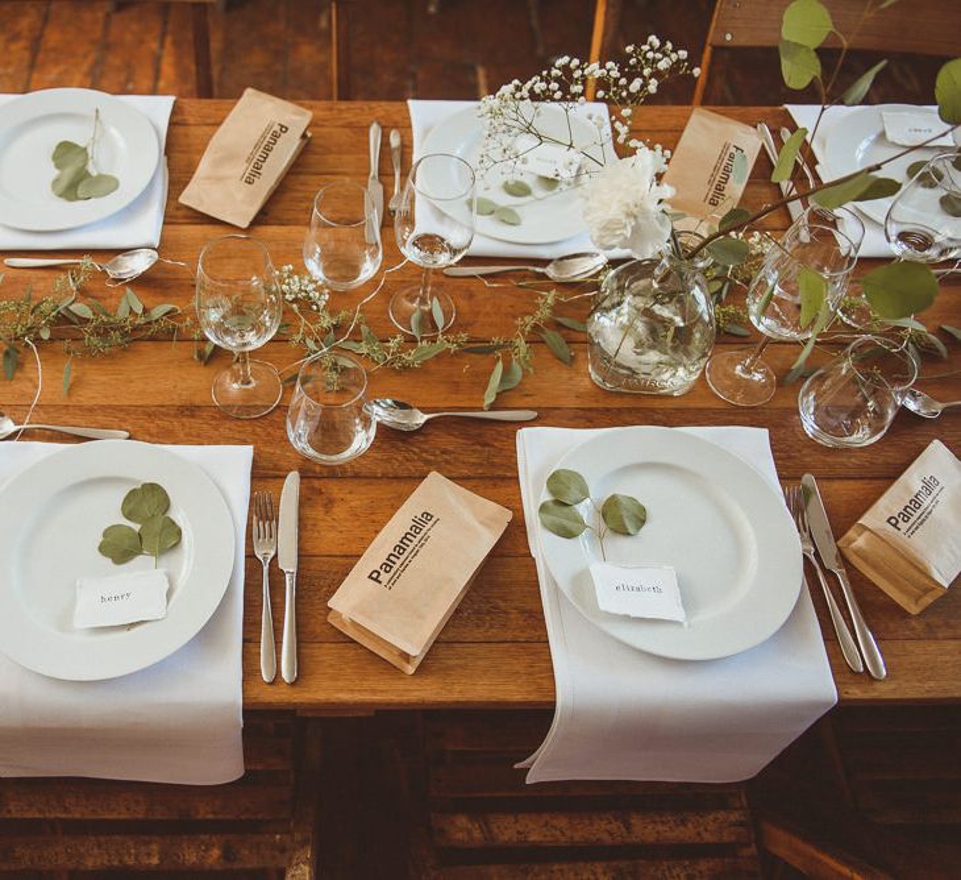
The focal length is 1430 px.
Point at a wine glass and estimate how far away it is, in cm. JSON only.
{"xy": [783, 298], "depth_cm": 158.2}
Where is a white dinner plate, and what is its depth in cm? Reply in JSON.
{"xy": [687, 538], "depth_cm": 144.1}
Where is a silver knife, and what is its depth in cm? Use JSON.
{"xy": [290, 571], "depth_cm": 139.0}
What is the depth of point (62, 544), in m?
1.381
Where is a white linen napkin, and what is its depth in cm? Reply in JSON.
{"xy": [665, 692], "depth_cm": 135.7}
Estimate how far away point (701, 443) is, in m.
1.491
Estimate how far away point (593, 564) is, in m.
1.397
